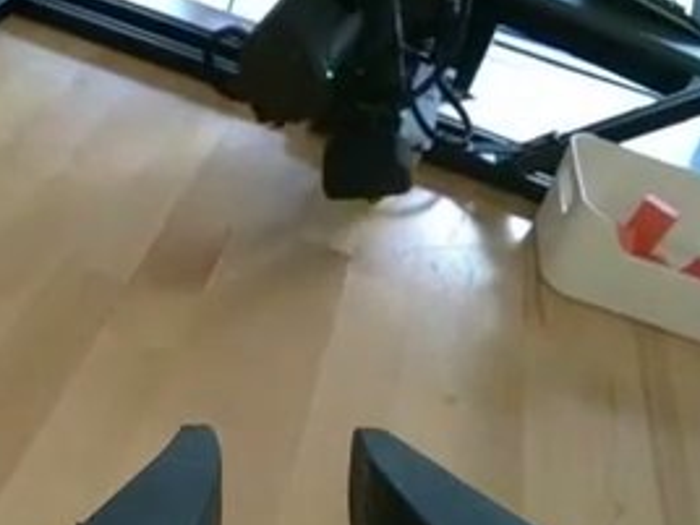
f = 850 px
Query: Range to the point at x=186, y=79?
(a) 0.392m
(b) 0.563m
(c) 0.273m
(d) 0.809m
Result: d
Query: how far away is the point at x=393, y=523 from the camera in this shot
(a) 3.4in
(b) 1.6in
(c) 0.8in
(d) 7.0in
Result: a
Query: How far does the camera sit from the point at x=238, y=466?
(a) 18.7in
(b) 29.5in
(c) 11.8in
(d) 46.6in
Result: a
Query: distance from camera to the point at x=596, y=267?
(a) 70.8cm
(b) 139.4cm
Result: a
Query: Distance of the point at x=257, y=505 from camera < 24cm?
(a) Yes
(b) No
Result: b
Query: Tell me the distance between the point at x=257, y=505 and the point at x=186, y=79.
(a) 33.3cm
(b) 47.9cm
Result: b
